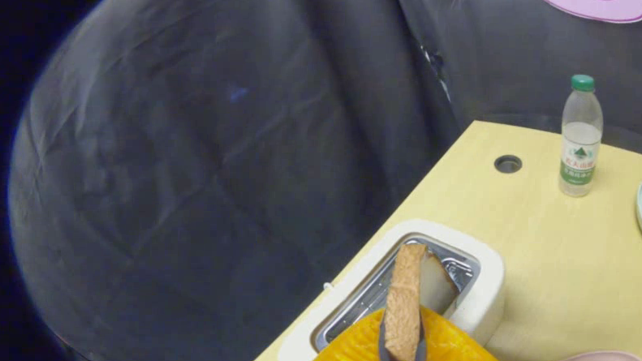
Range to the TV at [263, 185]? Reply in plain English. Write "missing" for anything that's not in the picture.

missing

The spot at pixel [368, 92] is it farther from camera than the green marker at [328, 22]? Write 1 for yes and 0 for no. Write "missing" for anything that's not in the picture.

missing

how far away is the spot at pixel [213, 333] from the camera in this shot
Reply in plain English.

Maybe 56.2 cm.

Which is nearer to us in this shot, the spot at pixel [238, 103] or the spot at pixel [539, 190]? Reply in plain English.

Looks like the spot at pixel [539, 190].

